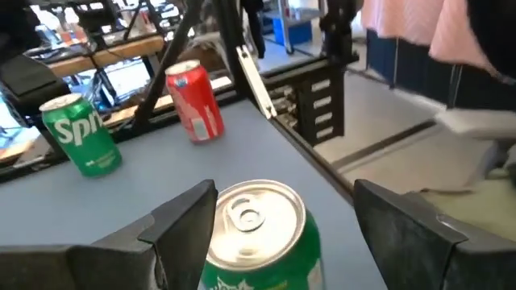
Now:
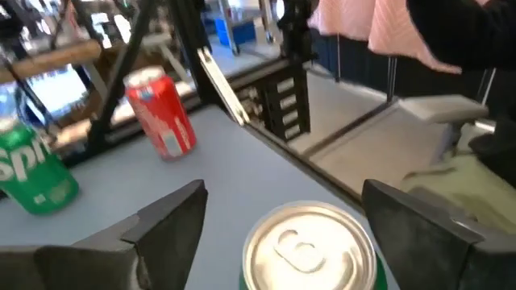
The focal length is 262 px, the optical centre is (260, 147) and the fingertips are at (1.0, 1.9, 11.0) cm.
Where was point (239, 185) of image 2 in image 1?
[253, 174]
